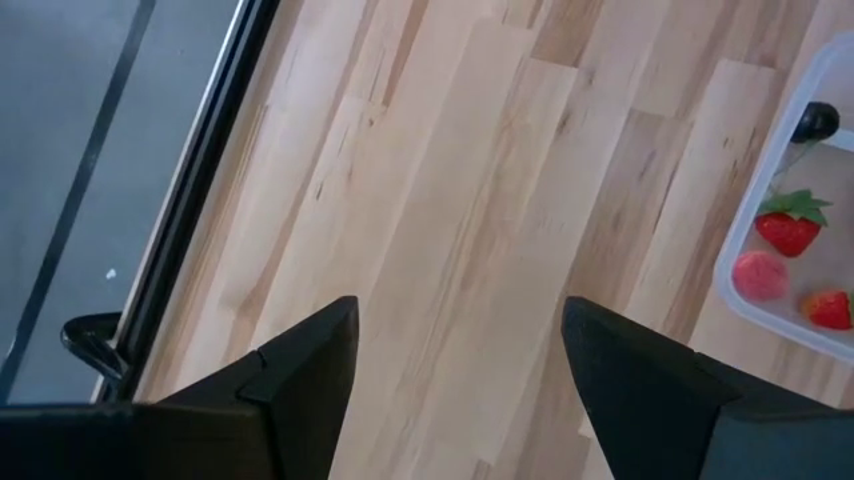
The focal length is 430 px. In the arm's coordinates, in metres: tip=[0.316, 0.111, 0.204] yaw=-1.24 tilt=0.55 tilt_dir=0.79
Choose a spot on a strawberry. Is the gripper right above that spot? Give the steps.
Strawberry: pixel (790, 220)
Where the gripper would land: (523, 308)
Error right in the picture ~ 0.158 m
Error up in the picture ~ 0.050 m
Picture right, in the arm's axes = (cos(yaw), sin(yaw)) = (cos(-1.24), sin(-1.24)) = (0.325, -0.946)
Picture up, in the arm's axes = (-sin(yaw), cos(yaw)) = (0.946, 0.325)
Move = error right * picture right + error up * picture up = 0.158 * (0.325, -0.946) + 0.050 * (0.946, 0.325) = (0.099, -0.133) m
New position = tip + move = (0.316, 0.111) + (0.099, -0.133) = (0.415, -0.022) m
Distance to move = sqrt(0.099**2 + (-0.133)**2) = 0.166 m
Lined up (within 0.02 m)? 0.166 >= 0.02, so no
